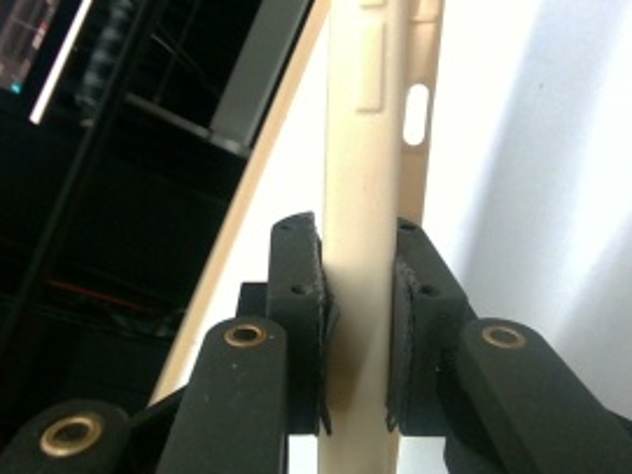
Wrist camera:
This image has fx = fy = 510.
Estimate the camera's range to the spot located at 369,178. [meters]
0.083 metres or so.
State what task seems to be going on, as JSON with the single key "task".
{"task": "gripping a beige object between two black jaws"}
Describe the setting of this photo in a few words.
Indoors, with a white surface and a dark background
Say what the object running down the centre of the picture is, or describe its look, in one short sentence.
It is a long, smooth beige item with raised, button-like shapes near the top of the picture.
Relative to the camera, is the surface at 388,293 farther off than the surface at 222,61?
no
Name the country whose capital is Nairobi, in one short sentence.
Nairobi is the capital of Kenya.
Find the real distance, not the image one, between the spot located at 369,178 and the surface at 411,323. [meters]
I'd say 0.024 metres.
Depth reading at the surface at 593,136, in meters?
Roughly 0.186 metres from the viewpoint.
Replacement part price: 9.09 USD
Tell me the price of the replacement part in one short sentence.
The replacement part costs 9.09 USD.
